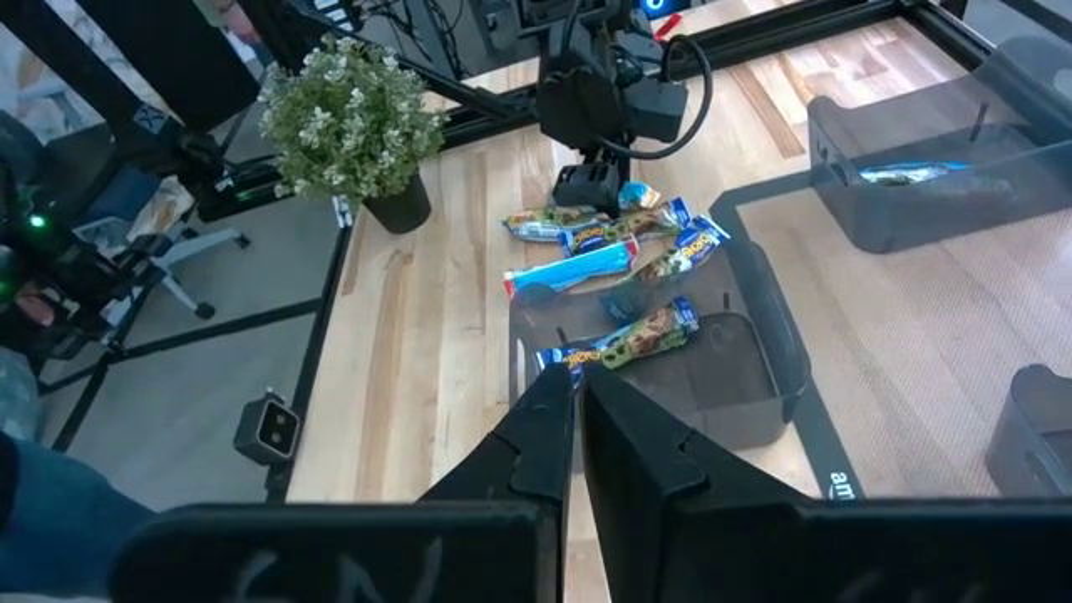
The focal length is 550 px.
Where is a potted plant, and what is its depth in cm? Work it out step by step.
Pixel: (352, 128)
Edges: (261, 99), (430, 154)
Apparent span = sqrt((430 - 261)^2 + (154 - 99)^2) = 178 px
Actual span ≈ 18.0 cm
Depth = focal length * actual span / apparent span = 550 * 18.0 / 178 = 55.6 cm
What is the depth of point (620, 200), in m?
0.560
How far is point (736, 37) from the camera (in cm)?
70.6
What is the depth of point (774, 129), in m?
0.595
